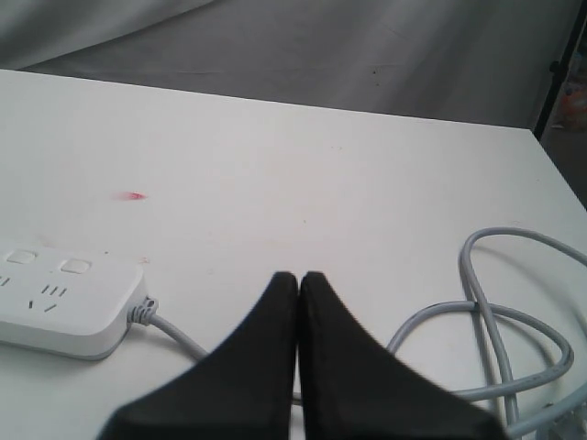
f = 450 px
Distance of the spot at pixel <227, 181> from the lens, in mm? 494
Which has the larger distance to the camera, the spot at pixel <562, 137> or the spot at pixel <109, 61>? spot at pixel <562, 137>
Measure the spot at pixel <529, 86> to the spot at pixel <383, 82>, straight line. I need it in mm. 369
Estimate the camera's range to the spot at pixel <107, 403>. I need it in mm. 280
Next, the distance between the spot at pixel <109, 61> and the spot at pixel <227, 181>. I need it in mm. 893
